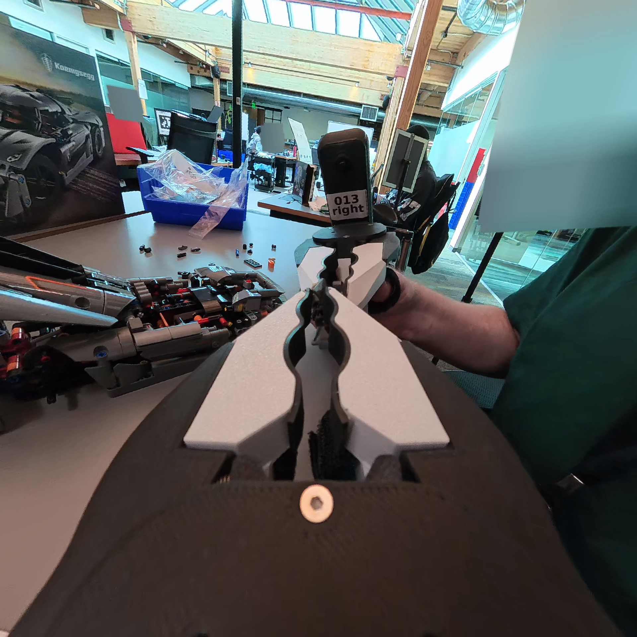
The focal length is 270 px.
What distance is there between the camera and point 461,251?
409.3 centimetres

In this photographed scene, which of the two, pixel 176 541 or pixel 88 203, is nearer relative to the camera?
pixel 176 541

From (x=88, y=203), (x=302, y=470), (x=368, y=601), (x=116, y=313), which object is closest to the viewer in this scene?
(x=368, y=601)

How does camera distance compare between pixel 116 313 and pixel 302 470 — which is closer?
pixel 302 470

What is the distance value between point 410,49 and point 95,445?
701.3 centimetres

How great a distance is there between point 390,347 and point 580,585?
62 mm

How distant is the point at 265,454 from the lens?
0.226 feet

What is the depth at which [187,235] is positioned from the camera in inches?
21.52

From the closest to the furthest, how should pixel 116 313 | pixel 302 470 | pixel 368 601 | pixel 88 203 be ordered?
pixel 368 601
pixel 302 470
pixel 116 313
pixel 88 203

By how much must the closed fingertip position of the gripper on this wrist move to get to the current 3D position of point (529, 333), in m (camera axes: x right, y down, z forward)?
(0.215, 0.031, 0.121)

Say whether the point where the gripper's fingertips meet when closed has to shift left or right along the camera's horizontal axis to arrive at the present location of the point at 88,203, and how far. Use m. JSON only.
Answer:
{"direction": "left", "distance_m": 0.444}

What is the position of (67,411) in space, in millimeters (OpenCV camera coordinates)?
(-182, 67, 193)

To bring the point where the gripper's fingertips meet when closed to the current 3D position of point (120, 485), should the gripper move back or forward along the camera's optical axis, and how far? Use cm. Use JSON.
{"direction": "back", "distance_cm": 9.6}

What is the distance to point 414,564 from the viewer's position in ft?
0.14

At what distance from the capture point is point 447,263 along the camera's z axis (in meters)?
3.63

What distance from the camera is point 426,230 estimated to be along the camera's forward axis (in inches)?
79.50

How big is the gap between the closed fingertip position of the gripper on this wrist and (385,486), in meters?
0.11

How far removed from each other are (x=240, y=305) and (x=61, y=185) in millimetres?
469

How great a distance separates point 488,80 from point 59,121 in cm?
585.4

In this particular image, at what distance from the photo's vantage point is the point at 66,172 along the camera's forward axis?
1.529 ft

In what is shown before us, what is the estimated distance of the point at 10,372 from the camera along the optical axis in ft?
0.60

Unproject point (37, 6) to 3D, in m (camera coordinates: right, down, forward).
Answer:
(-5.001, -5.550, 4.753)

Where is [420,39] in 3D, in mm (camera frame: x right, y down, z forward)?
(1150, -3157, 3022)

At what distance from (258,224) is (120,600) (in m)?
0.73

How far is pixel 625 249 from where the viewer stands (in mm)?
220

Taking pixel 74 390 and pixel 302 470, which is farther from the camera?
pixel 74 390

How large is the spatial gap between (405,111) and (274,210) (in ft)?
8.93
